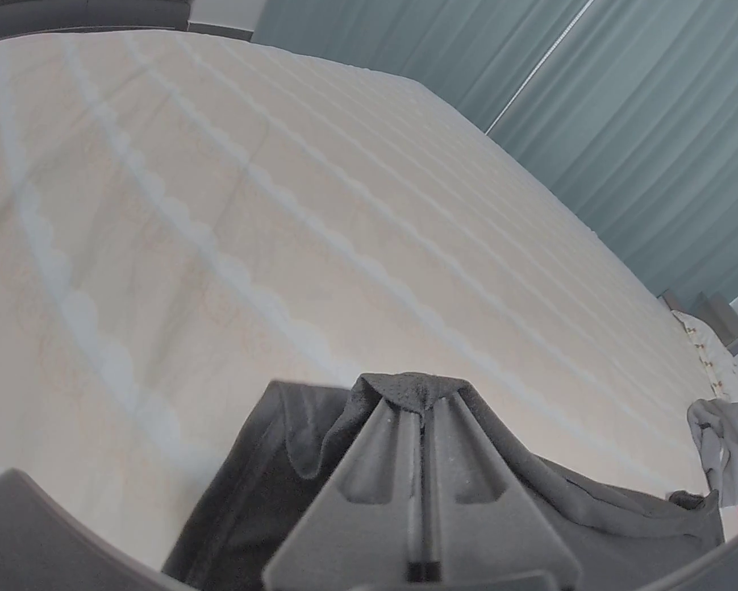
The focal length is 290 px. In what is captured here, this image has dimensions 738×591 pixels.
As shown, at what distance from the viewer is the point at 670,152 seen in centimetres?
76.3

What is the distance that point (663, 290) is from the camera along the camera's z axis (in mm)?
1111

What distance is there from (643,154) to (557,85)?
51.3 centimetres

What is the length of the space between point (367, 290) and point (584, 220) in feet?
4.664

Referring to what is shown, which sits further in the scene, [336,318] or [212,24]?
[212,24]

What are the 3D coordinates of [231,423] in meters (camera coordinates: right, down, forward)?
(-0.060, 0.056, 0.123)

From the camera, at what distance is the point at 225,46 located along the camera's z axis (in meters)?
0.332

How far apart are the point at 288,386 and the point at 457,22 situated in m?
1.558

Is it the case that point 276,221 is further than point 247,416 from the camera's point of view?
Yes

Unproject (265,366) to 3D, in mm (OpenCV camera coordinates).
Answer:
(-51, 35, 144)

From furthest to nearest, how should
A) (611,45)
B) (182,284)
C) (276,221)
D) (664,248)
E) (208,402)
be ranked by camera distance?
(664,248), (611,45), (276,221), (182,284), (208,402)

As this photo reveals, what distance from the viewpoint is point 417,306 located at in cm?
21.7

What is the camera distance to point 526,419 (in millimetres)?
196

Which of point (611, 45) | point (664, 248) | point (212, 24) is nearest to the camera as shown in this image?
point (611, 45)

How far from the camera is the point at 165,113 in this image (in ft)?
0.656

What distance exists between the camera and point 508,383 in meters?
0.210

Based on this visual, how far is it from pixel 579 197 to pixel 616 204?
187 millimetres

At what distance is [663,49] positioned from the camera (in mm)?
542

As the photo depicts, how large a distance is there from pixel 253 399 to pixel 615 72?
153.8cm

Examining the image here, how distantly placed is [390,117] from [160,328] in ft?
1.616

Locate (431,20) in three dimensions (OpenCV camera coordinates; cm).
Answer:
(24.3, -127.8, 98.8)

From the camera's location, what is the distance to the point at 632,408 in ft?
0.899

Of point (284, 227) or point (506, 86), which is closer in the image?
point (284, 227)
